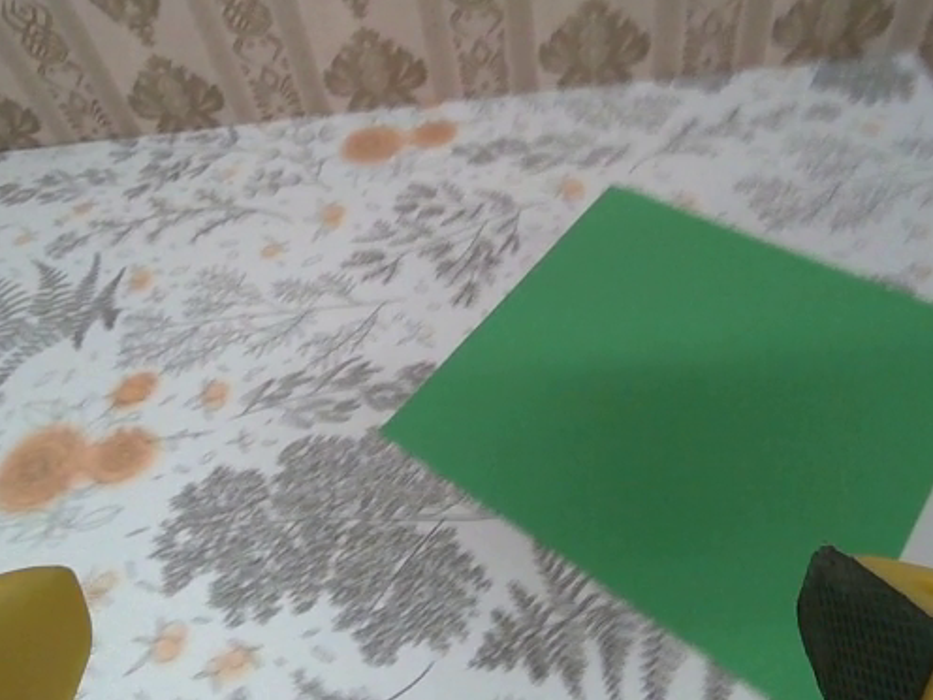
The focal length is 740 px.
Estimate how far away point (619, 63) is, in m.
0.466
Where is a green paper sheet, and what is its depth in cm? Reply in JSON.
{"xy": [693, 405], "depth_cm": 31.6}
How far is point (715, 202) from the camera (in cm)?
39.3
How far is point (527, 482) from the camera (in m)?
0.304
